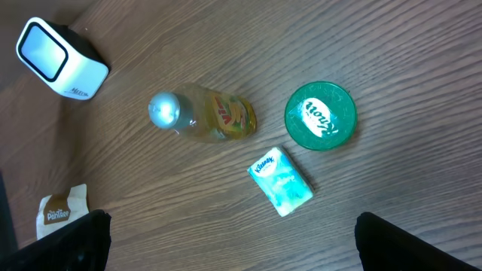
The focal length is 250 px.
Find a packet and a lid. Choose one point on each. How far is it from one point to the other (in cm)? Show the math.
Packet: pixel (282, 183), depth: about 29.6 cm
Lid: pixel (320, 110), depth: about 22.3 cm
Offset in the image plane: about 8.4 cm
Depth offset = 29.6 - 22.3 = 7.3 cm
Total distance = sqrt(offset in the image plane^2 + depth offset^2) = sqrt(8.4^2 + 7.3^2) = 11.1 cm
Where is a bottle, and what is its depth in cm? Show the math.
Position in the image: (209, 116)
Edge pixels: (195, 140), (210, 89)
Span in the image = sqrt((210 - 195)^2 + (140 - 89)^2) = 53 px
True span: about 5.2 cm
Distance = focal length * true span / span in the image = 250 * 5.2 / 53 = 24.5 cm
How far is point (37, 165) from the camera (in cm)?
55.4
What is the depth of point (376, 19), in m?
0.277
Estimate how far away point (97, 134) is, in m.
0.469
